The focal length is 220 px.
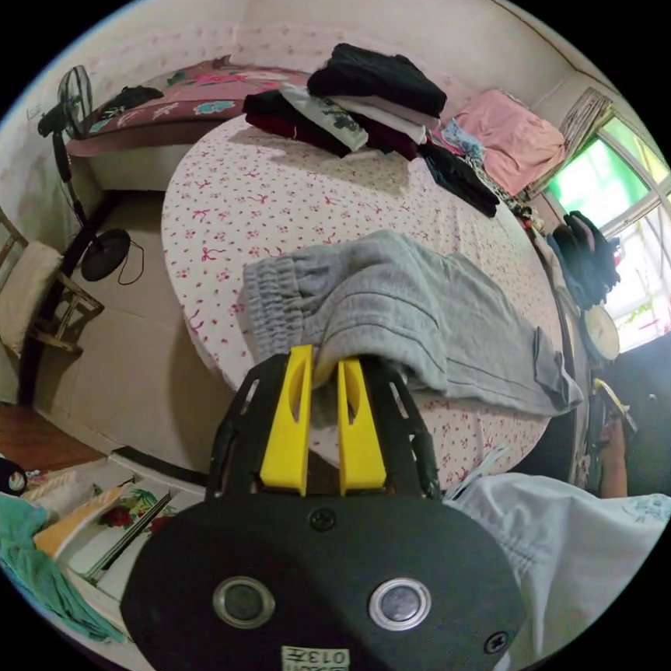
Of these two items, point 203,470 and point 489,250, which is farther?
point 203,470

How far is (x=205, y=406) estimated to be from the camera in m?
0.99

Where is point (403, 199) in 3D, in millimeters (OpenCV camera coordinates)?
(182, -360, 504)

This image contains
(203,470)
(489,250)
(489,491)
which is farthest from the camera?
(203,470)

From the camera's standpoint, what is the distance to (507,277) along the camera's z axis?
0.57 m

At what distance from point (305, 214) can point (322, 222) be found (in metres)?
0.04

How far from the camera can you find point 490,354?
41.1cm

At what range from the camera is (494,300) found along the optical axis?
452 millimetres

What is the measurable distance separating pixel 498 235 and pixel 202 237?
36.80 inches

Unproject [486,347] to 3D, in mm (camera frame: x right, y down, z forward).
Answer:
(327, 20, 411)

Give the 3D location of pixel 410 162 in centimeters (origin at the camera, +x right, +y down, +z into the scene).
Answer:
(26.9, -61.6, 62.1)

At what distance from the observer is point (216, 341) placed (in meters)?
0.26

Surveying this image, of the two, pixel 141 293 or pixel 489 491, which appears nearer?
pixel 489 491

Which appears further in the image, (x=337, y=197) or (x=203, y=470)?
(x=203, y=470)

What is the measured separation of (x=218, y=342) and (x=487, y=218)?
99.6 centimetres

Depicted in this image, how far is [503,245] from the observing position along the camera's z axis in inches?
25.52

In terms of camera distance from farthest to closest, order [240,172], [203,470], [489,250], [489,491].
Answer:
1. [203,470]
2. [489,250]
3. [240,172]
4. [489,491]

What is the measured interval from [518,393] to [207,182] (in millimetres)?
847

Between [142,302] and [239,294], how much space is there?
1241 millimetres

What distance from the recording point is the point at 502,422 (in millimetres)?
379

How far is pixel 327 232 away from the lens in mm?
378

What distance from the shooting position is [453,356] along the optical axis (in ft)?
1.18

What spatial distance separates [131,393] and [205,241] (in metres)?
1.14
